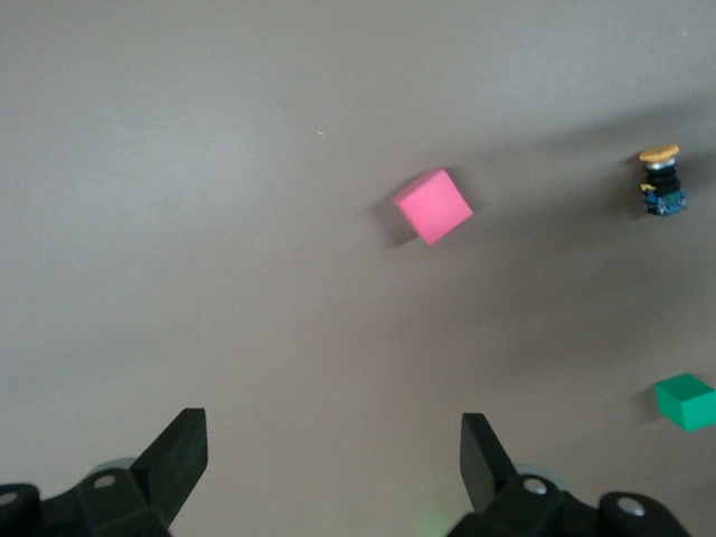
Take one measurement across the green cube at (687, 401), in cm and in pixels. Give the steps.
True size ≈ 7.2 cm
Edges: (680, 375), (695, 428)
Size in the image = √((695 − 680)² + (428 − 375)²) = 55 px
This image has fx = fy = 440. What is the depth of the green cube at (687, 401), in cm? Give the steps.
Distance from the camera = focal length × true size / size in the image = 440 × 7.2 / 55 = 57.6 cm
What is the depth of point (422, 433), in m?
0.618
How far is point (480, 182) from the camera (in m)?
0.528
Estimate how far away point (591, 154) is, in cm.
52.7
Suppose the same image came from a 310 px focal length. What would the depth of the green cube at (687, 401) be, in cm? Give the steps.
Distance from the camera = focal length × true size / size in the image = 310 × 7.2 / 55 = 40.6 cm
